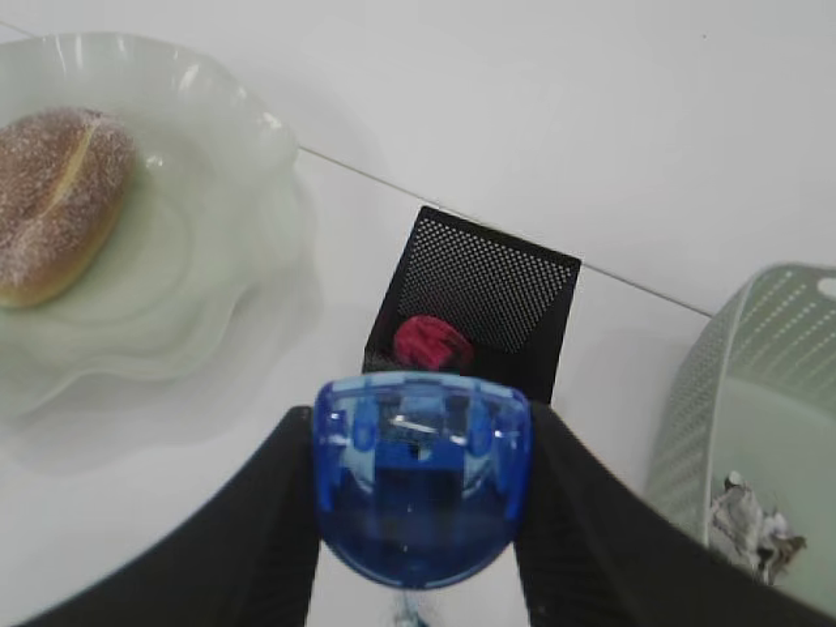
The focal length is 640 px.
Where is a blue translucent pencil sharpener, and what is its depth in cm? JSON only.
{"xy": [422, 456], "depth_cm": 10.6}
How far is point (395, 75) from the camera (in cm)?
45.8
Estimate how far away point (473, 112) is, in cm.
45.0
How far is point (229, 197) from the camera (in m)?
0.377
